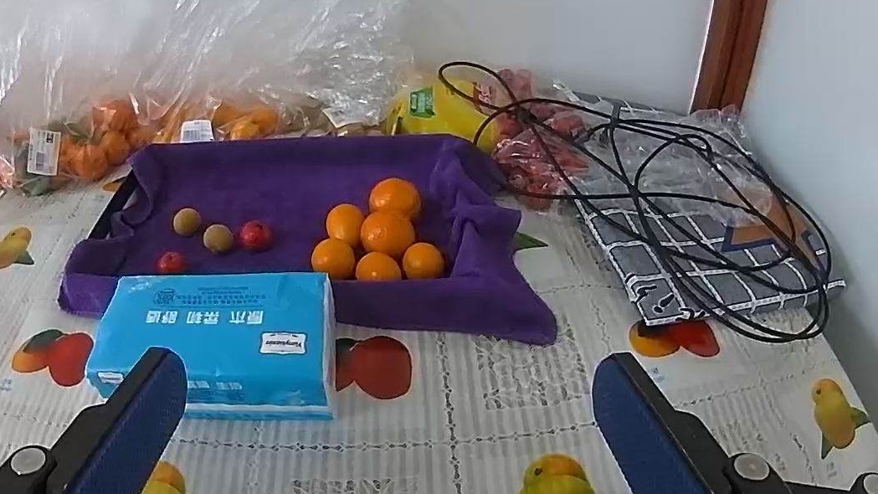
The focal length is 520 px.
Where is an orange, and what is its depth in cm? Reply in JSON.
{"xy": [387, 233], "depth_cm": 40.0}
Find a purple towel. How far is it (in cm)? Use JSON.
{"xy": [289, 183], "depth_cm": 50.7}
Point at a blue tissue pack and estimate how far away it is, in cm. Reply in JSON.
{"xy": [252, 338], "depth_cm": 28.9}
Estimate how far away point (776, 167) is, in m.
0.507
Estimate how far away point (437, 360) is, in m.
0.345
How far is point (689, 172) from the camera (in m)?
0.464
